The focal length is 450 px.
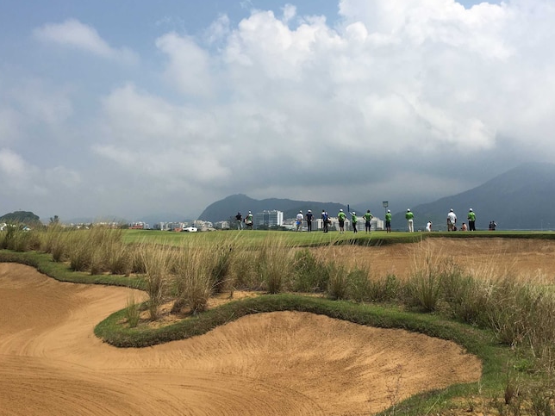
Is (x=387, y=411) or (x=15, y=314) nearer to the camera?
(x=387, y=411)

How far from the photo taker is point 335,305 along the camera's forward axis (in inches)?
439

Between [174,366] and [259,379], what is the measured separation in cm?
200

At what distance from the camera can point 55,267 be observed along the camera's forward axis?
1944 centimetres

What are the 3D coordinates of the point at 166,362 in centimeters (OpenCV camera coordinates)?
(-231, 324, 966)

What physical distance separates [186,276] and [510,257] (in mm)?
21873

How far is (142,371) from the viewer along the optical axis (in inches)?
363

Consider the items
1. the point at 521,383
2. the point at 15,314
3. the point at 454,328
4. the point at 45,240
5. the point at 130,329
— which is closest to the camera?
the point at 521,383

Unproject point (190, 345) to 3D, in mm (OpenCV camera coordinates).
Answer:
(-1934, 3065, 10201)

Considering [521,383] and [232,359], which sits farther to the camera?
[232,359]

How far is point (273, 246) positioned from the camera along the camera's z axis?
14064mm

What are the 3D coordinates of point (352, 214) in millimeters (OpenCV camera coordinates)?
(5898, 567, 35664)

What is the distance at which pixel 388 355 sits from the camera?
29.2 ft

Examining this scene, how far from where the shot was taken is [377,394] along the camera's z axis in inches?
286

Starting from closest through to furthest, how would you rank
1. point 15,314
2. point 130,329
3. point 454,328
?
point 454,328 → point 130,329 → point 15,314

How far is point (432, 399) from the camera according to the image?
5893 mm

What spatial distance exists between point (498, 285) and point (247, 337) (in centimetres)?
579

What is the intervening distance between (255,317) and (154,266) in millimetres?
3224

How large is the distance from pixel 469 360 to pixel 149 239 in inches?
824

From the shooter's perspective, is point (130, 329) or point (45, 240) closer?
point (130, 329)

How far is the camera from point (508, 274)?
34.4 feet

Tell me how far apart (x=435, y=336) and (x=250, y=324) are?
14.1 ft

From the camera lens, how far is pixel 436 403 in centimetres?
555
